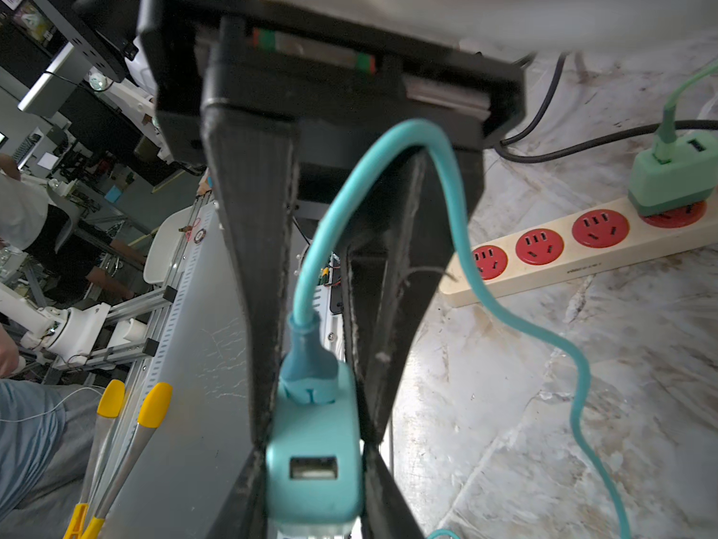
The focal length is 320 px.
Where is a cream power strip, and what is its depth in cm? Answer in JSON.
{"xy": [601, 238], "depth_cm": 26.7}
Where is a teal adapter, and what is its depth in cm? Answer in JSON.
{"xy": [671, 183], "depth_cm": 22.9}
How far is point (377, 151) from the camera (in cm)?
7.5
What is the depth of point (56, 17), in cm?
28.9
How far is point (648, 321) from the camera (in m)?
0.25
